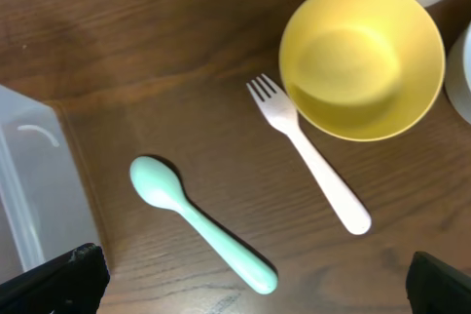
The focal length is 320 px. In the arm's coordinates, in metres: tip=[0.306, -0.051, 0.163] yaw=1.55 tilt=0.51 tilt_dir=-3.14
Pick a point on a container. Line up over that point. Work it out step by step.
Container: at (18, 217)
Spot straight below the gripper: (255, 217)
Gap right in the picture ≈ -0.133 m
Gap up in the picture ≈ 0.008 m
Picture right, in the arm's axes = (cos(yaw), sin(yaw)) = (cos(1.55), sin(1.55)) = (0.021, 1.000)
Picture up, in the arm's axes = (-sin(yaw), cos(yaw)) = (-1.000, 0.021)
Move = gap right × picture right + gap up × picture up = -0.133 × (0.021, 1.000) + 0.008 × (-1.000, 0.021) = (-0.011, -0.133) m
New position = tip + move = (0.306, -0.051) + (-0.011, -0.133) = (0.295, -0.184) m
Distance to move = √((-0.011)² + (-0.133)²) = 0.133 m
Lined up before moving (within 0.02 m)? 0.133 ≥ 0.02, so no
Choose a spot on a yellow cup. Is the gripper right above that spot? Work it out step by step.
Yellow cup: at (362, 58)
Spot straight below the gripper: (255, 217)
Gap right in the picture ≈ 0.091 m
Gap up in the picture ≈ 0.137 m
Picture right, in the arm's axes = (cos(yaw), sin(yaw)) = (cos(1.55), sin(1.55)) = (0.021, 1.000)
Picture up, in the arm's axes = (-sin(yaw), cos(yaw)) = (-1.000, 0.021)
Move = gap right × picture right + gap up × picture up = 0.091 × (0.021, 1.000) + 0.137 × (-1.000, 0.021) = (-0.135, 0.094) m
New position = tip + move = (0.306, -0.051) + (-0.135, 0.094) = (0.171, 0.043) m
Distance to move = √((-0.135)² + 0.094²) = 0.165 m
Lined up (within 0.02 m)? 0.165 ≥ 0.02, so no
